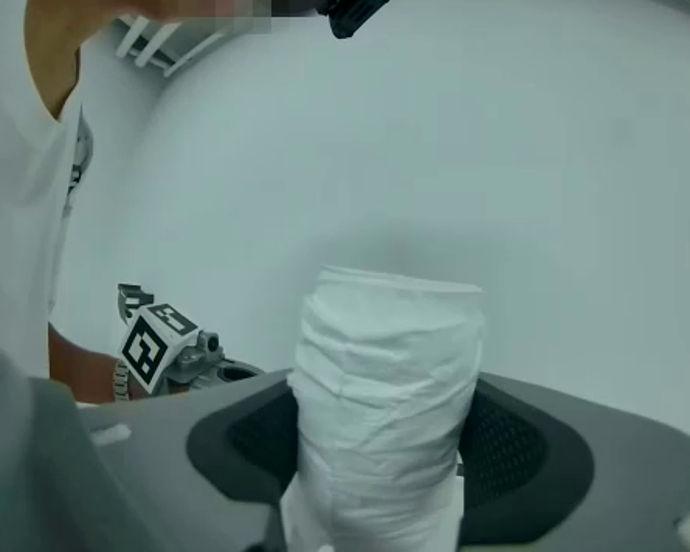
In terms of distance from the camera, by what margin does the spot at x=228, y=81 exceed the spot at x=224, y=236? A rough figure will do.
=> 228 millimetres
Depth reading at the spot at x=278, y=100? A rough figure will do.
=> 646 millimetres
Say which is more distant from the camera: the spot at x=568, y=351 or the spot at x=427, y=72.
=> the spot at x=427, y=72
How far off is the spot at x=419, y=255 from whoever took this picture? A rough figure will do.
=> 387 millimetres
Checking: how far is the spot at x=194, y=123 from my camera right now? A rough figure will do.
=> 934 millimetres
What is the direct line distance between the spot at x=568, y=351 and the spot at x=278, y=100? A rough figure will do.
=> 972 millimetres
